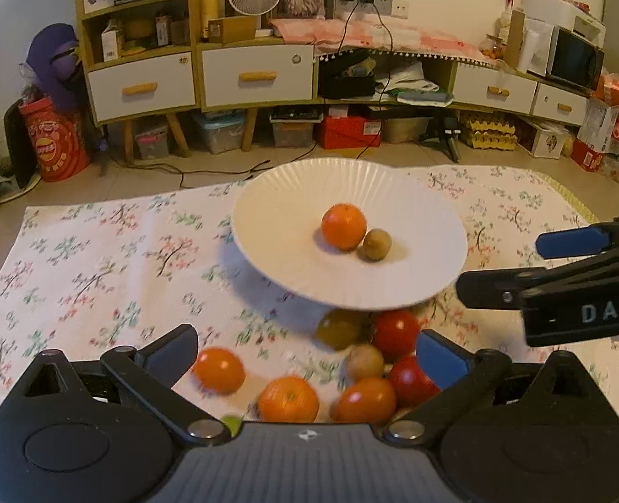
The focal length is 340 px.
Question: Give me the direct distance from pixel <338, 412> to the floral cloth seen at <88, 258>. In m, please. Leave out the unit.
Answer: 0.279

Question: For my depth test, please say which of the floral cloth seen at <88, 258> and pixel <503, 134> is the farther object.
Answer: pixel <503, 134>

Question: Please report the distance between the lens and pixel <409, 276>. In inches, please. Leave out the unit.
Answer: 10.5

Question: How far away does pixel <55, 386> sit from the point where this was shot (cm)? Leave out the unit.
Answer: 7.3

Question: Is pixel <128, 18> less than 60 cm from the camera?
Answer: No.

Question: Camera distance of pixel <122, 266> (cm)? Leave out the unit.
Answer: 29.0

